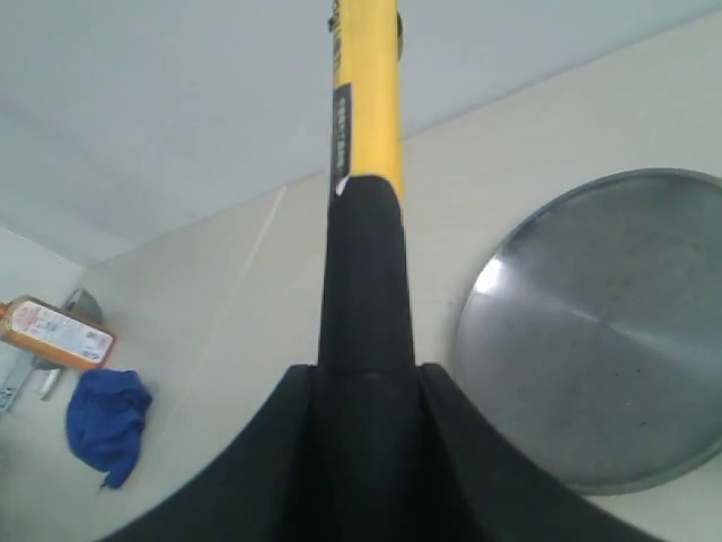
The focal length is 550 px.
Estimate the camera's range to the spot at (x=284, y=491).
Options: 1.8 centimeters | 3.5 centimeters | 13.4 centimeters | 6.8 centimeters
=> 6.8 centimeters
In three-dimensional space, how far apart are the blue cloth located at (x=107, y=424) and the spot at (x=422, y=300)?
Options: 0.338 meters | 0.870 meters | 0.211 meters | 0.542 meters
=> 0.542 meters
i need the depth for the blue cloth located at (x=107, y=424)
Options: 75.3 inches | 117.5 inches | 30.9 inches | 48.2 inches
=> 30.9 inches
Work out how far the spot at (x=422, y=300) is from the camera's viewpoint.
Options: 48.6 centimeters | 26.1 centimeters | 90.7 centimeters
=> 48.6 centimeters
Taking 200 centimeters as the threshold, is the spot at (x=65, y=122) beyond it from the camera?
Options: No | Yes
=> No
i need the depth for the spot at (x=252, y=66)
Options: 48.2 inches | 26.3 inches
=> 26.3 inches
